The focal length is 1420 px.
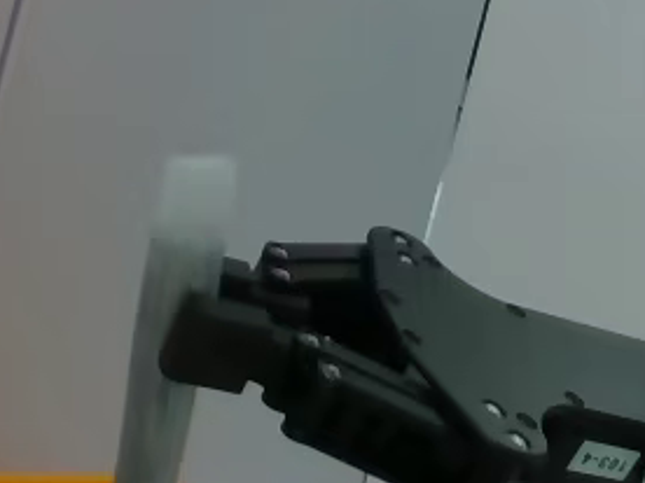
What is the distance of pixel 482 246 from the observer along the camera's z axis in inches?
36.29

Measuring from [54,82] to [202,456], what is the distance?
23.9 cm

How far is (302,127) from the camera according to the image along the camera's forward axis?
30.50 inches

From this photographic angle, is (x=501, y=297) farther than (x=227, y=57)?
Yes

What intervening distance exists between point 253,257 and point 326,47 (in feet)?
0.404

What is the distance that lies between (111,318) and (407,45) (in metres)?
0.287

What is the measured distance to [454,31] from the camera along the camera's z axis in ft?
2.969

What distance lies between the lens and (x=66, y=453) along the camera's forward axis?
658mm

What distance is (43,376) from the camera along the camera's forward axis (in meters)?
0.634

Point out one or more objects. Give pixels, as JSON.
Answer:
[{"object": "grey art knife", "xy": [153, 418]}]

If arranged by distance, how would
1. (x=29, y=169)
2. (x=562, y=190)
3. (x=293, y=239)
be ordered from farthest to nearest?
1. (x=562, y=190)
2. (x=293, y=239)
3. (x=29, y=169)

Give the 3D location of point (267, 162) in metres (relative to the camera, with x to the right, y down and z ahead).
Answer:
(-0.029, -0.042, 0.752)

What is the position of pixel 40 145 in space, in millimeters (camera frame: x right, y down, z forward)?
(-117, -40, 605)

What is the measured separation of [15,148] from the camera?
59.3 cm

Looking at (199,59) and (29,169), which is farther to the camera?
(199,59)

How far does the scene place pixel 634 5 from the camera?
0.913 m

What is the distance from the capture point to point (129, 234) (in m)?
0.666

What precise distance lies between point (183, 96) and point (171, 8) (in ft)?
0.142
